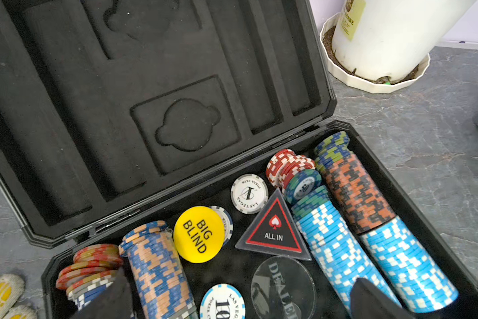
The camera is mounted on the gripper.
(1) How far apart sideways are the gripper tips and the white pot located at (x=404, y=6), and in what direction? A rough figure will do.
Solution: right: 191 mm
(2) Robot self-check: advance 100 mm in gripper direction; still short of the white pot located at (x=404, y=6)? Write 1 for yes and 0 for no.
Solution: 1
(3) From the gripper's perspective, how far above or below its aim is the white pot located at (x=404, y=6)? A rough figure will do.
Solution: up: 124 mm
